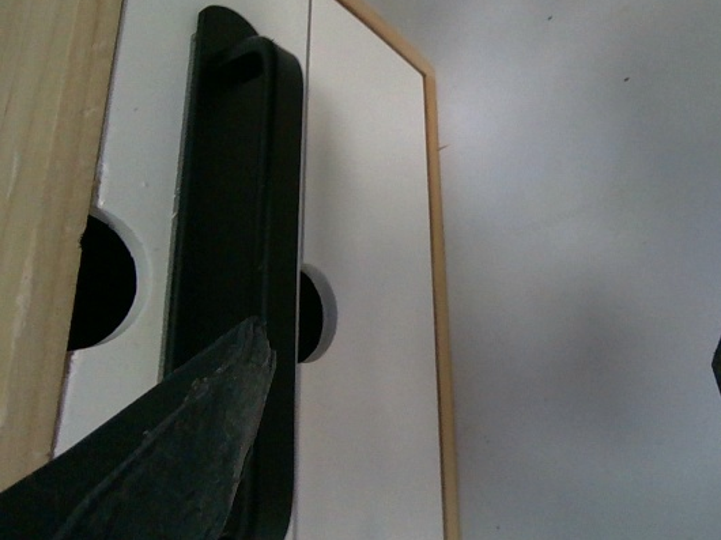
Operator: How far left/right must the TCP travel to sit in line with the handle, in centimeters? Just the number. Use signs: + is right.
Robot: -7.4
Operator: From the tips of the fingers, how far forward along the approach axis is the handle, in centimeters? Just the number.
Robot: 7.6
